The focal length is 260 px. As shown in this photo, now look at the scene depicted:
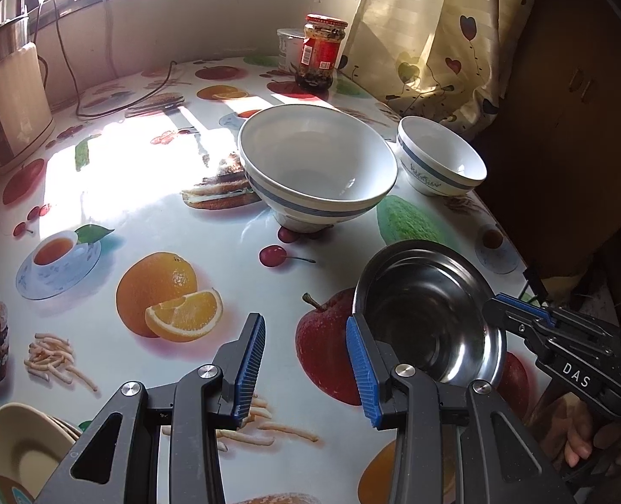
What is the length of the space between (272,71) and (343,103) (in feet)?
0.574

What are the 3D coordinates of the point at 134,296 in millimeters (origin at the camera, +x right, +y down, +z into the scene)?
(-125, 32, 155)

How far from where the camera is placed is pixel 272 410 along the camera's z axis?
0.139 meters

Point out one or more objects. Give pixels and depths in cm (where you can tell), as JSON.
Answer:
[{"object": "kettle", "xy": [9, 91]}, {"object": "small bowl", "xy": [440, 160]}, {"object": "red label", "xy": [322, 53], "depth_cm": 33.0}, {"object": "white tub", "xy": [290, 49], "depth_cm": 37.4}, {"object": "large bowl", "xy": [318, 166], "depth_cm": 21.2}]

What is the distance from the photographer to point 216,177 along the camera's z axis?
0.231 m

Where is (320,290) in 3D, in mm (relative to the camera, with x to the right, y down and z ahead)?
(7, 28, 191)

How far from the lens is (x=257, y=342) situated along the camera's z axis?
102mm

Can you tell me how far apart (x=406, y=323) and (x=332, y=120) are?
171 millimetres

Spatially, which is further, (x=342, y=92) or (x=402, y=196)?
(x=342, y=92)

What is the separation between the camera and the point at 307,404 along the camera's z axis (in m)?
0.145

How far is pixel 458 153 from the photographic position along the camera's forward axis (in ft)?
0.897

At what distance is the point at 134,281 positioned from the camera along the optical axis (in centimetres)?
16.2

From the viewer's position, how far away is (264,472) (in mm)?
114

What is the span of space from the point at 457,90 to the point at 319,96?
40.3 cm

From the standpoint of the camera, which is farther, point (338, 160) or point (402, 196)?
point (402, 196)

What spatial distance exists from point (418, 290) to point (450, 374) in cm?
7.0

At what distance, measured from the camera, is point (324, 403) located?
5.79 inches

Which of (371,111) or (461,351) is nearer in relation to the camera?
(461,351)
